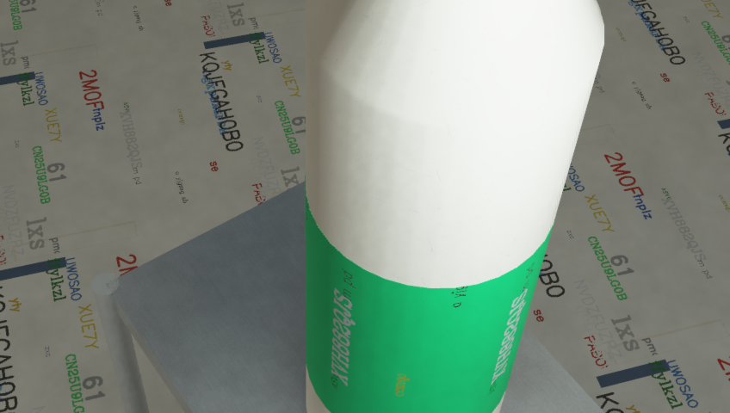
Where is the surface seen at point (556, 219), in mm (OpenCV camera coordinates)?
(215, 15, 1275)

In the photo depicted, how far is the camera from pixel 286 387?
0.517 metres

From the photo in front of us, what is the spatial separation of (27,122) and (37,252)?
0.192 m

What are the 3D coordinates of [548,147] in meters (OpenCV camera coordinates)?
(0.053, -0.017, 0.327)

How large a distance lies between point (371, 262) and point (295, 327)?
7.05 inches

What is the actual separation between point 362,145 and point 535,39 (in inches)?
2.30

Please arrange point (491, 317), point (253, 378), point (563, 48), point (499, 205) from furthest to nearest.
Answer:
point (253, 378)
point (491, 317)
point (499, 205)
point (563, 48)

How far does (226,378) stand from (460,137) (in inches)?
9.76

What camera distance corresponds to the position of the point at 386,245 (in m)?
0.354

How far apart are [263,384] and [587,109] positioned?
0.942 metres

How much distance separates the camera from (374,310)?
1.265ft

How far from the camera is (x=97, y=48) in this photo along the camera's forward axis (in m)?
1.412

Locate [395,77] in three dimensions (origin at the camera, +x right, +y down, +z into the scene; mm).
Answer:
(8, -35, 304)

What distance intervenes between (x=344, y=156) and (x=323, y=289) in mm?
82

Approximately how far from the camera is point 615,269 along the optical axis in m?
1.236

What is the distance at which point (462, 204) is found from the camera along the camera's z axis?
33.3 cm

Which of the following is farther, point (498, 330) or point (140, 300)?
point (140, 300)

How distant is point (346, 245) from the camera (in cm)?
36.8

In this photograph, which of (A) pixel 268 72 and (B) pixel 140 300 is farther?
(A) pixel 268 72

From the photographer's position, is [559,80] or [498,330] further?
[498,330]

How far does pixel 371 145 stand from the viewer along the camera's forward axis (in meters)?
0.322

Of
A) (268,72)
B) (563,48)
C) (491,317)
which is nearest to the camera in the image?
(563,48)

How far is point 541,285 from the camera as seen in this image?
1.219m
